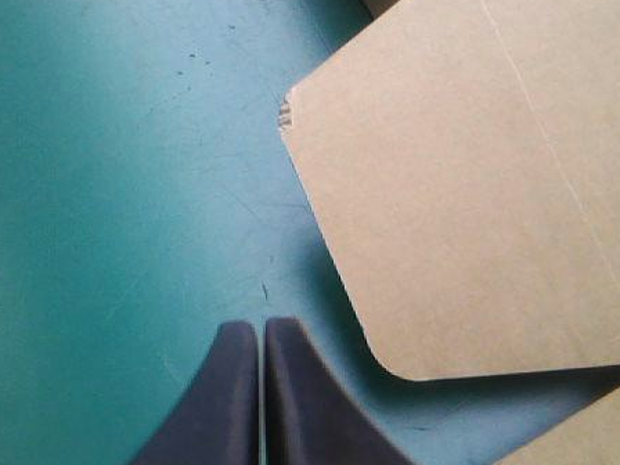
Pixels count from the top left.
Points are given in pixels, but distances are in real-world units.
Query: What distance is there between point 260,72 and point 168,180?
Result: ~0.083 m
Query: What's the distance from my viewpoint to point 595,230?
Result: I'd estimate 0.281 m.
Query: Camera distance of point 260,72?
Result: Looks like 0.380 m.
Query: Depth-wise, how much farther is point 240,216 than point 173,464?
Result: Approximately 0.268 m.
